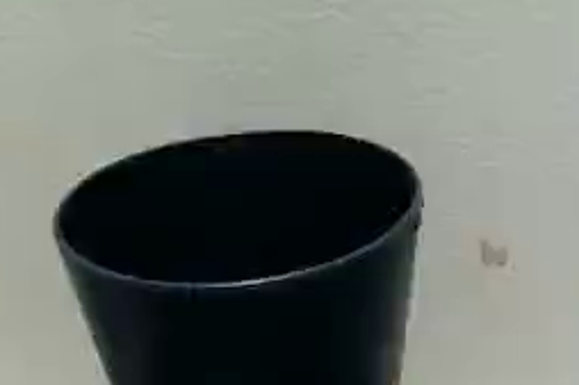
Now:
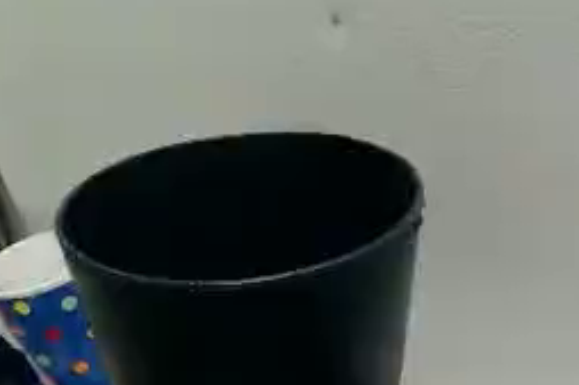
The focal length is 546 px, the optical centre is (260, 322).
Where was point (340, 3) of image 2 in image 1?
out of view
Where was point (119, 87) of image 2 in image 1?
out of view
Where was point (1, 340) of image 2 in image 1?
out of view
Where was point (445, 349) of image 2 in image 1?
out of view
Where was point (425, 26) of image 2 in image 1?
out of view
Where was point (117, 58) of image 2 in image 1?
out of view
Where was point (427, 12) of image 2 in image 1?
out of view
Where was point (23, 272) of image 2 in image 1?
out of view
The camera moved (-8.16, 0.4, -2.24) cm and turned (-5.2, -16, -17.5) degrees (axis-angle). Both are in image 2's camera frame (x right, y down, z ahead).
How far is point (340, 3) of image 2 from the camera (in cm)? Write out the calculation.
Match in image 1: out of view, so can't triangulate
Depth by eye: about 22.1 cm
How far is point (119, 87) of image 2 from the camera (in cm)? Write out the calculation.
Match in image 1: out of view, so can't triangulate
Depth by eye: about 30.3 cm
